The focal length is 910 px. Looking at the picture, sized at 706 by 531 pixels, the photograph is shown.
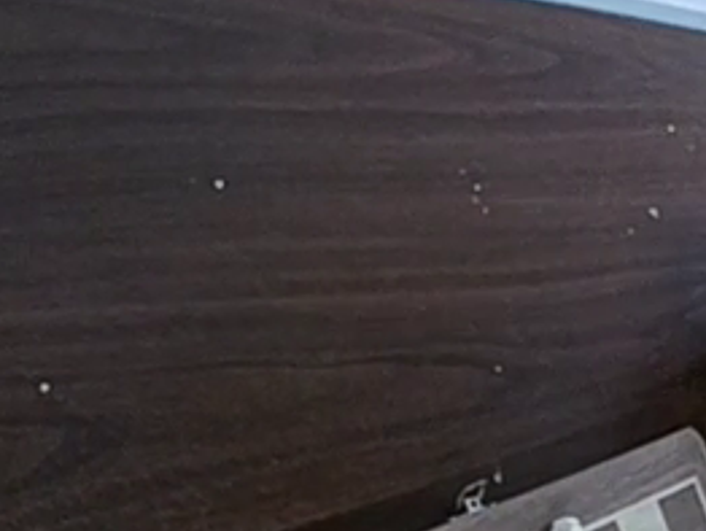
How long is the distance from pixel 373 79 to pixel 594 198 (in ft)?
0.484

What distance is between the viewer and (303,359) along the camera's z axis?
374mm

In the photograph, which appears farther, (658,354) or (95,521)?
(658,354)

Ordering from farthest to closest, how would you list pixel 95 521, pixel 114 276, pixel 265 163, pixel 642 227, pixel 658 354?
pixel 642 227, pixel 658 354, pixel 265 163, pixel 114 276, pixel 95 521

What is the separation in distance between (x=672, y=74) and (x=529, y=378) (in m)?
0.314

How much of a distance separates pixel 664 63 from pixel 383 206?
1.019ft

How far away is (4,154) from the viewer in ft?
1.156

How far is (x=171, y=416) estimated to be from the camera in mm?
337

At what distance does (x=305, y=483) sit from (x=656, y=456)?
17.6cm

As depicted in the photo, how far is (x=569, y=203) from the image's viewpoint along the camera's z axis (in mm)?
500

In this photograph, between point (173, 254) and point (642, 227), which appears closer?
point (173, 254)

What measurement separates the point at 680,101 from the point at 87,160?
427mm

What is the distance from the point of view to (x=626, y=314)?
48.2 cm

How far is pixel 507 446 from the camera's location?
1.325 feet

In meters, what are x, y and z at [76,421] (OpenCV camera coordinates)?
(-0.101, 0.056, 0.319)

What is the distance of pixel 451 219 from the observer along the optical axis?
450 mm

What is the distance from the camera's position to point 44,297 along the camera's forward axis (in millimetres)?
333

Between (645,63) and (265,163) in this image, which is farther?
(645,63)

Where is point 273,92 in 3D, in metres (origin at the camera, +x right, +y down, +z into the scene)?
(-0.038, -0.083, 0.433)

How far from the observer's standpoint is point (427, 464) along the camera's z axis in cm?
37.9

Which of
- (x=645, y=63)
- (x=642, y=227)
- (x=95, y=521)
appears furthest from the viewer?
(x=645, y=63)

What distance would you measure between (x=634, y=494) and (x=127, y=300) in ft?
0.789

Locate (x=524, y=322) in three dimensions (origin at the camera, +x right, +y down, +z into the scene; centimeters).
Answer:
(8.4, 2.7, 44.2)
